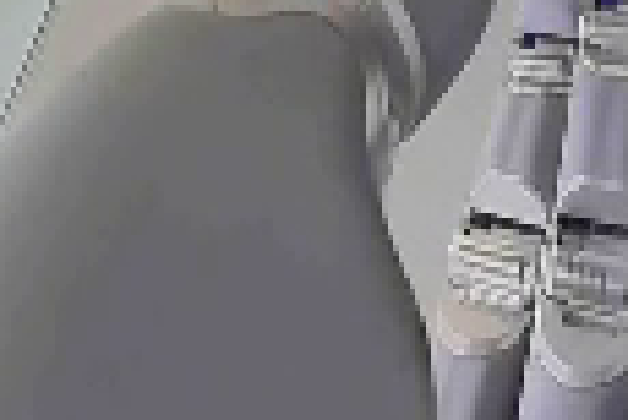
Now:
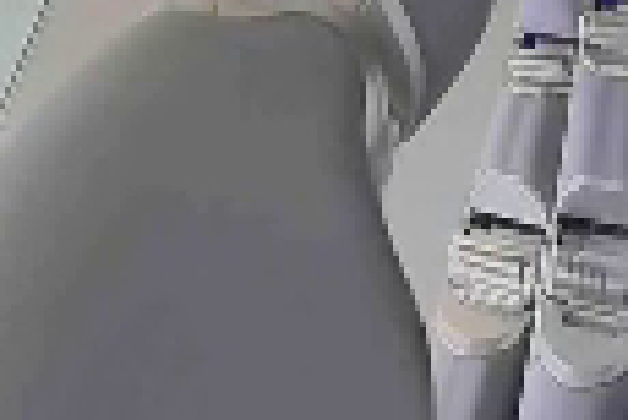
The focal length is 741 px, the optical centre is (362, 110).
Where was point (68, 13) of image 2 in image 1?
[73, 15]
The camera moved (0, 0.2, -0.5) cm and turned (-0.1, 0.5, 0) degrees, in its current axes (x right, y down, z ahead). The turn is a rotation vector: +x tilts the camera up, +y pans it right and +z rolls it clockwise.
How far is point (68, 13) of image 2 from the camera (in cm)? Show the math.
Same point in image 1: (73, 15)
Lens distortion: too large to triangulate
Depth by eye ≈ 133.5 cm
